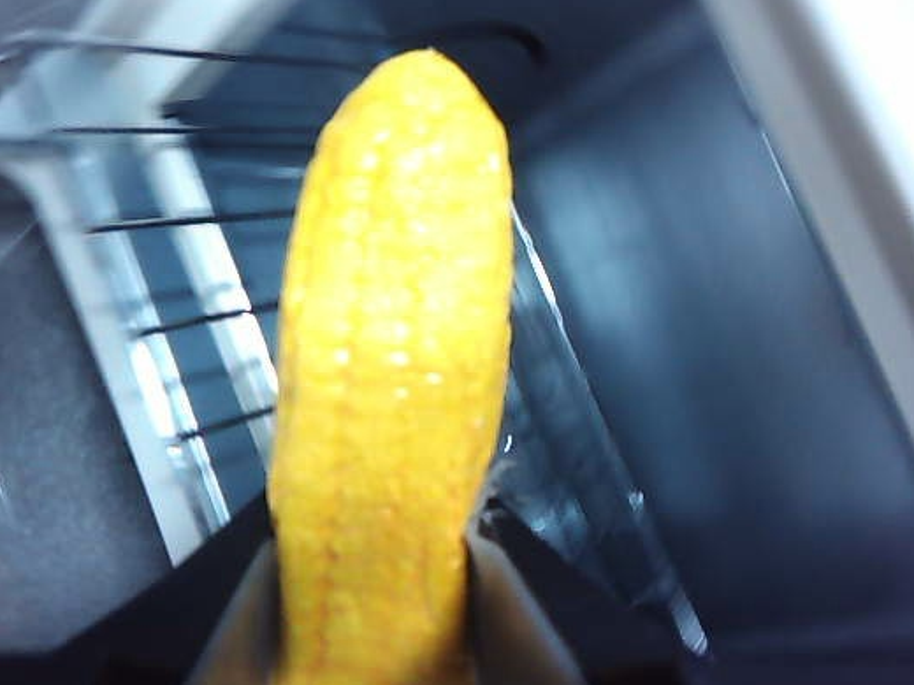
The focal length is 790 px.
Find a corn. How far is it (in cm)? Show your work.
Pixel: (394, 304)
Endpoints: (277, 410), (498, 425)
Size in the image = sqrt((498 - 277)^2 + (425 - 410)^2) = 222 px
Real size ≈ 3.1 cm
Depth = focal length * real size / size in the image = 790 * 3.1 / 222 = 11.0 cm
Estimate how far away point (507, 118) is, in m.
0.37
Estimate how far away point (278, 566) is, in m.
0.11
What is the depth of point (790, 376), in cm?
33.7
